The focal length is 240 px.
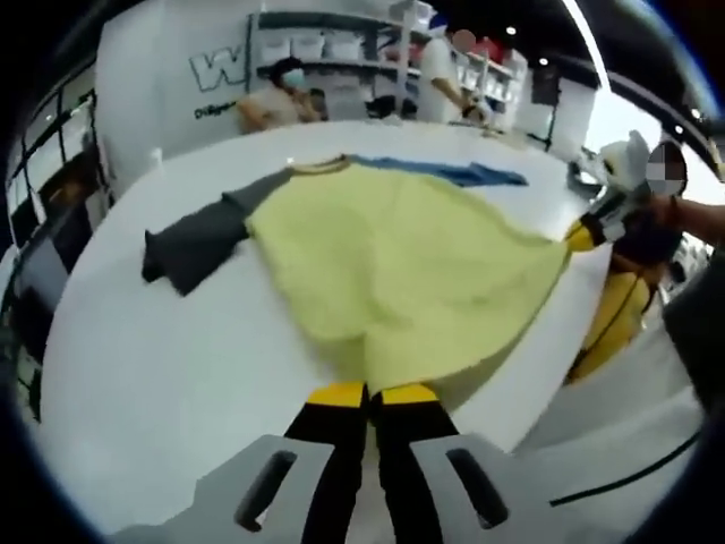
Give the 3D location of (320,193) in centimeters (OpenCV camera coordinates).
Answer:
(-6.9, -11.5, 33.2)

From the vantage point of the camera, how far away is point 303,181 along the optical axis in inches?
14.47

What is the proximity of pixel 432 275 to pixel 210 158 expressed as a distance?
0.754 metres

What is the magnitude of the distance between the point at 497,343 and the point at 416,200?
232mm

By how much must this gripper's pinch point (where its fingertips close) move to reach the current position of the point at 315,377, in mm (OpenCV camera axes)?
(-31, 18, 19)

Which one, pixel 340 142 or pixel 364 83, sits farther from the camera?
pixel 364 83

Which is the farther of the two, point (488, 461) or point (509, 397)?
point (509, 397)

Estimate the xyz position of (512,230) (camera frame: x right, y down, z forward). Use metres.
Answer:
(0.198, -0.057, 0.283)

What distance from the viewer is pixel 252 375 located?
0.140m

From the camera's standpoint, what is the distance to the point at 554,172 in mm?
706

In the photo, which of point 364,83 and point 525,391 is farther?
point 364,83

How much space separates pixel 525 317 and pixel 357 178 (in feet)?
1.060

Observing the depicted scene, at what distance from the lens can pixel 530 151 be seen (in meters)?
1.033

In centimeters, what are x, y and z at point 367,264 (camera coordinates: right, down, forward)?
(0.0, -0.7, 20.9)

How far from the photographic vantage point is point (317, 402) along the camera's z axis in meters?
0.082

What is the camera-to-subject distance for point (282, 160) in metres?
0.476

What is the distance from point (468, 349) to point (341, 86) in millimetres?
2976

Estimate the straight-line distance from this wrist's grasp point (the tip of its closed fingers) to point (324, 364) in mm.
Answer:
38

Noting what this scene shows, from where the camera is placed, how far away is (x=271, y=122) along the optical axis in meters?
1.126

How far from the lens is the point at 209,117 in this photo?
1666mm

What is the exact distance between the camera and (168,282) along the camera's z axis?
0.194 metres

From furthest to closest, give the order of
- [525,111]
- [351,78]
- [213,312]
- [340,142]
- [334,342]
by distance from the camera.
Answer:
1. [525,111]
2. [351,78]
3. [340,142]
4. [213,312]
5. [334,342]

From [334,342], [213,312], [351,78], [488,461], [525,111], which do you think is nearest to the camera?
[488,461]

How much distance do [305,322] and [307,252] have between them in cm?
8.4

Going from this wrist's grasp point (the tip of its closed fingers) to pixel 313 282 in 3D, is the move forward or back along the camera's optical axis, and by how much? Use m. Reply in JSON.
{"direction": "forward", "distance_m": 0.074}

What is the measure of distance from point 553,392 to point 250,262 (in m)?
0.296

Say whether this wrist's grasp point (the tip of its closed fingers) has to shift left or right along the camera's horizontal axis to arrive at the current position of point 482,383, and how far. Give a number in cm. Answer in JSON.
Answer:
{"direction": "right", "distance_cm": 8.2}
